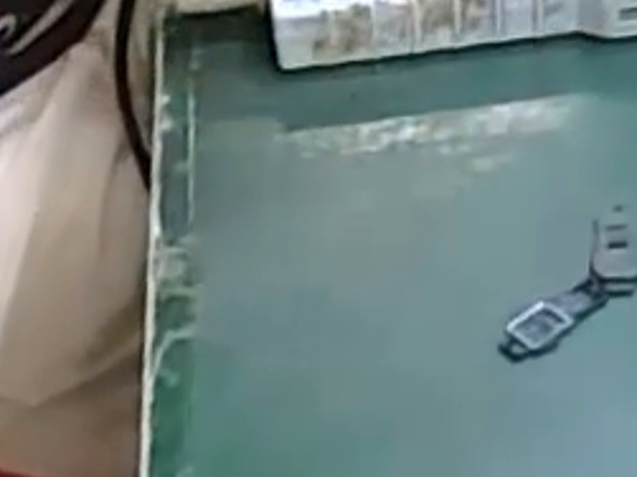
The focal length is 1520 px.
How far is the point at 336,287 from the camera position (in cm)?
48.4

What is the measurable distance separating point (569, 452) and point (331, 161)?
14.9 centimetres

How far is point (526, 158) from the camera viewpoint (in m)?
0.524

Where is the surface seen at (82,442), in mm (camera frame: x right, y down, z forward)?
(-119, 103, 793)

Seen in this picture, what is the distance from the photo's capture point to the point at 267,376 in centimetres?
46.4

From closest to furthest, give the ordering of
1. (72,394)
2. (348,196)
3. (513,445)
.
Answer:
(513,445) < (348,196) < (72,394)

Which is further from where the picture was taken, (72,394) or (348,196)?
(72,394)

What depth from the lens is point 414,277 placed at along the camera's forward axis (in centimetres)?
48.2

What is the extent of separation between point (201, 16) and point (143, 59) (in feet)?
0.180

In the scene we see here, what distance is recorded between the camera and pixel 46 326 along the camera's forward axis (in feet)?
2.526

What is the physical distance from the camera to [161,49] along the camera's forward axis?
600mm

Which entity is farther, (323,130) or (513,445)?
(323,130)

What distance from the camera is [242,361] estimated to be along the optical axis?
1.543 ft

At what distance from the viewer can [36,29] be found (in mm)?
798

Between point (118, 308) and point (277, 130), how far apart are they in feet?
0.784

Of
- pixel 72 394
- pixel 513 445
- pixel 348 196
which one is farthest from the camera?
pixel 72 394

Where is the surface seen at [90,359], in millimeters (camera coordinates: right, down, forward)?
(-111, 58, 759)

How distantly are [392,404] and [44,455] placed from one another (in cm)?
39.2

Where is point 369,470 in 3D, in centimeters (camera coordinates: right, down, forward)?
(1.5, 6.6, 43.7)

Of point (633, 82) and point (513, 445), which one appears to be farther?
point (633, 82)

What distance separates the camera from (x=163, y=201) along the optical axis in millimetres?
535

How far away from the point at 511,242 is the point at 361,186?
6.1 cm

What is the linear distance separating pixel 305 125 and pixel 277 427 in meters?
0.142
